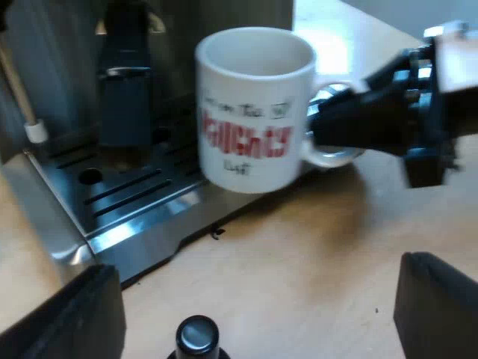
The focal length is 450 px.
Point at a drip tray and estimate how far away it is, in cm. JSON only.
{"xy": [127, 191], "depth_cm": 34.7}
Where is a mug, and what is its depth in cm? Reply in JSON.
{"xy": [254, 112], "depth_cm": 28.9}
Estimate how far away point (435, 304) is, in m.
0.099
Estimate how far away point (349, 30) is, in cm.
70.4
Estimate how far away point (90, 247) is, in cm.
31.1
